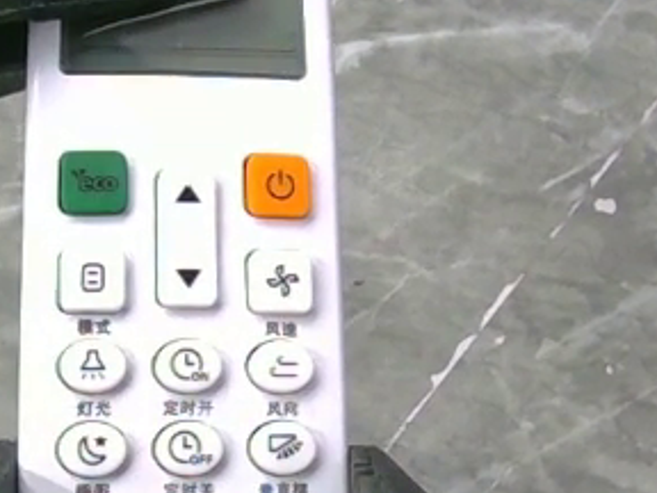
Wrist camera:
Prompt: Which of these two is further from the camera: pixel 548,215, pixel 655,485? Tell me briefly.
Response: It's pixel 548,215.

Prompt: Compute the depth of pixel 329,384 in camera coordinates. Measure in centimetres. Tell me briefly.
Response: 13.9 centimeters, roughly.

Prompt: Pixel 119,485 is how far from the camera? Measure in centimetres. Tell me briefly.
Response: Its depth is about 12.8 centimeters.

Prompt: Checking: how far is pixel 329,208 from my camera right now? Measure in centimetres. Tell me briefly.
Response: 14.7 centimeters, roughly.

